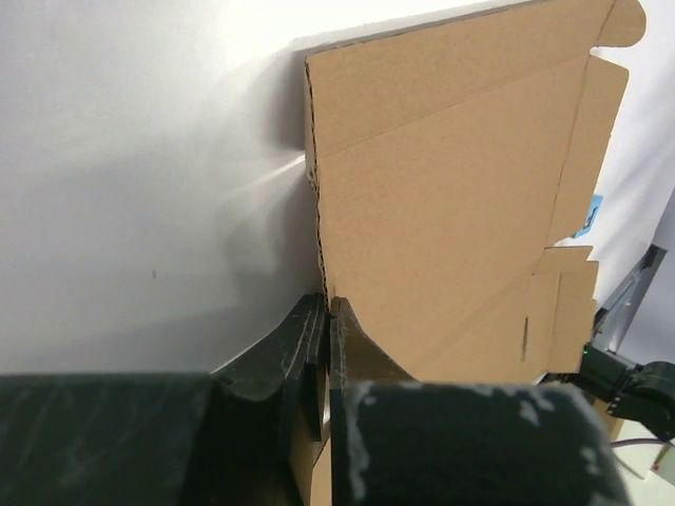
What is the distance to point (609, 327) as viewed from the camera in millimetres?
708

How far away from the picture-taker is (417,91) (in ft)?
0.473

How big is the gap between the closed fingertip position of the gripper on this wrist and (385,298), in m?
0.043

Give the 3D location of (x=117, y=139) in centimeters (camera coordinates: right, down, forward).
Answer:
(-4.9, -2.6, 9.0)

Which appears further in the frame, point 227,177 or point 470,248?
point 470,248

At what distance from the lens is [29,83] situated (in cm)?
7.6

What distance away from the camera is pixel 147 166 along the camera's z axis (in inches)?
3.78

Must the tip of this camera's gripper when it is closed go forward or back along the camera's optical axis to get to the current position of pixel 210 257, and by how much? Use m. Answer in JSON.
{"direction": "back", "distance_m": 0.031}

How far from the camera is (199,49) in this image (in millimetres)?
93

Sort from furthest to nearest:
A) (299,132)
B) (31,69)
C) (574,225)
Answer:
(574,225) > (299,132) > (31,69)

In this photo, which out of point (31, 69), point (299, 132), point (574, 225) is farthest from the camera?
point (574, 225)

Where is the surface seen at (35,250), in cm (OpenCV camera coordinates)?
(-6.6, -0.1, 8.8)

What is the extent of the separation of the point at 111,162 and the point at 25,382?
0.068 meters

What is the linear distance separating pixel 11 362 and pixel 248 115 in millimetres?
81

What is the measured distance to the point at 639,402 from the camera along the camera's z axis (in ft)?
1.671

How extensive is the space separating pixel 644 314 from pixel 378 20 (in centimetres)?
90.2

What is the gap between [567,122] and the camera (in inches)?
9.48

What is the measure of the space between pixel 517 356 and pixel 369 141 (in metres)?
0.303

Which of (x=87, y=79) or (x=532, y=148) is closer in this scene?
(x=87, y=79)

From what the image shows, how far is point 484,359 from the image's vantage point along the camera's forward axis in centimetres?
31.2

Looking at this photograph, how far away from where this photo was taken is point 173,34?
8.8 cm

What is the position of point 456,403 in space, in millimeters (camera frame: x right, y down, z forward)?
(9, 12, 34)

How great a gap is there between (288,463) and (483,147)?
170 mm

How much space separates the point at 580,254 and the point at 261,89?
29.5cm

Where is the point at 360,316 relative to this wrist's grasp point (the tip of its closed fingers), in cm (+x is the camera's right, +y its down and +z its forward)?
(1.2, 0.9, 2.6)

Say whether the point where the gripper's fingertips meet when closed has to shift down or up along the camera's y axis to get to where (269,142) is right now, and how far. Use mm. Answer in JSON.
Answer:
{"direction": "up", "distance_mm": 48}

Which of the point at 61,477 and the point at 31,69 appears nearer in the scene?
the point at 61,477
